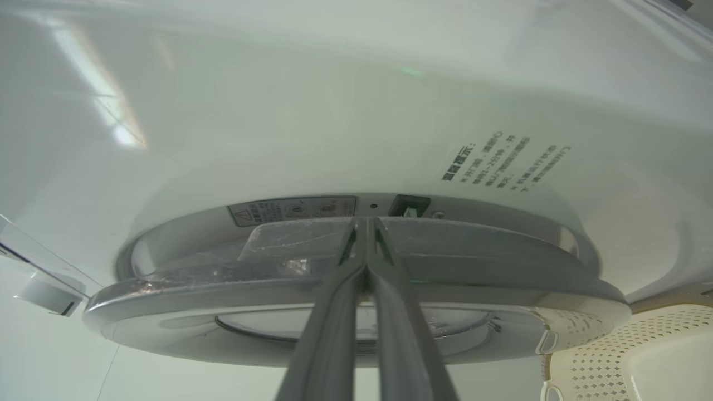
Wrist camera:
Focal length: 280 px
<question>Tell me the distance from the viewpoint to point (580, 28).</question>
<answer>0.101 m.</answer>
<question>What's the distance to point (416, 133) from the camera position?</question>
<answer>0.135 m.</answer>
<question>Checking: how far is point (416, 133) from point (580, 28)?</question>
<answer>0.074 m.</answer>
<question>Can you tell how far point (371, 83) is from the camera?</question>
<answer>0.118 m.</answer>
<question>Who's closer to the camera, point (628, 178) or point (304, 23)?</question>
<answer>Point (304, 23).</answer>
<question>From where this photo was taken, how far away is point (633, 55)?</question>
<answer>0.105 m.</answer>
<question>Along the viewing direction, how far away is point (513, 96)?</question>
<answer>0.121 m.</answer>
